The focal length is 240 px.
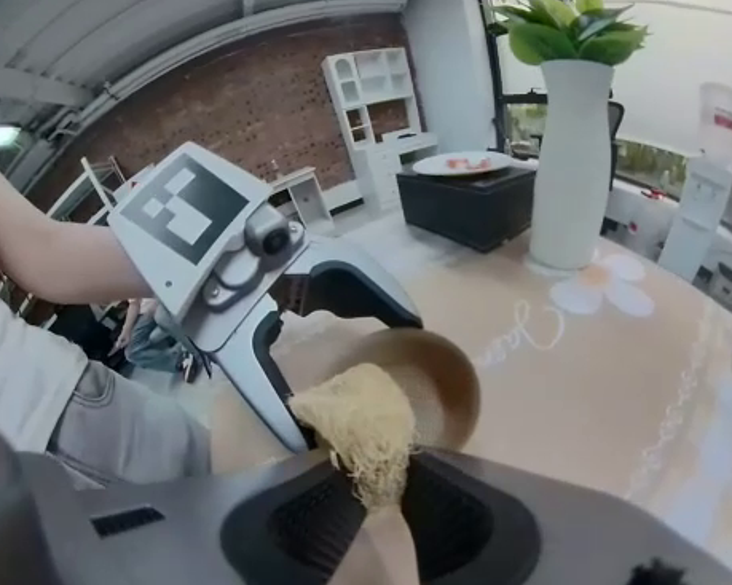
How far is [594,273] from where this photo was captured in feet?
0.757

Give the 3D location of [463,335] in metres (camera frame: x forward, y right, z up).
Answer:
(0.225, 0.097, -0.042)

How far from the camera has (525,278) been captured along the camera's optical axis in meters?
0.261

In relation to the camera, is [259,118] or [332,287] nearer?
[332,287]

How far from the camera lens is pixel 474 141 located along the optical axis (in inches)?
106.25

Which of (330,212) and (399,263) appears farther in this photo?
(330,212)

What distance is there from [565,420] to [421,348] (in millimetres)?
128

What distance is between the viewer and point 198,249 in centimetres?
11.9

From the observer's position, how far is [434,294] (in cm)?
28.6

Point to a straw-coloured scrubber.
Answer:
(353,418)

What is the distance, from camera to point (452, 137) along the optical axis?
2909 millimetres

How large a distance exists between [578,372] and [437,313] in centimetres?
15.3

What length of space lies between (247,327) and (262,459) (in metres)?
0.137

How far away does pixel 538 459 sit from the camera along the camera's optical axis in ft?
0.385

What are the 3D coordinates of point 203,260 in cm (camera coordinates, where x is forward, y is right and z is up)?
(11.9, -8.7, 1.9)

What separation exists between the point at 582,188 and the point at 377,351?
0.274 metres

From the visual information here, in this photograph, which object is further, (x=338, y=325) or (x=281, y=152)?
(x=281, y=152)

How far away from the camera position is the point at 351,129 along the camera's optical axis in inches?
110.64
